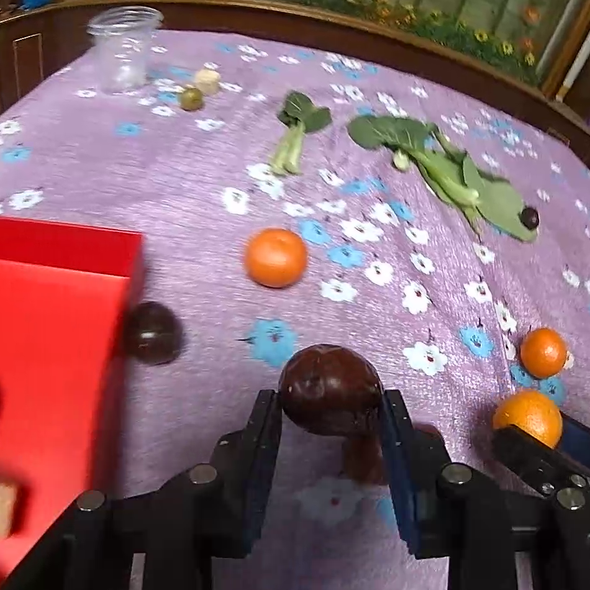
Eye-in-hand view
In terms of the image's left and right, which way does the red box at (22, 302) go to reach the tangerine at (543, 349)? Right.
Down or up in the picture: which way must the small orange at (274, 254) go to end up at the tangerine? Down.
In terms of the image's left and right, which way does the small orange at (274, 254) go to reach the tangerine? Right.
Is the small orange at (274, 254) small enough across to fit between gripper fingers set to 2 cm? No.
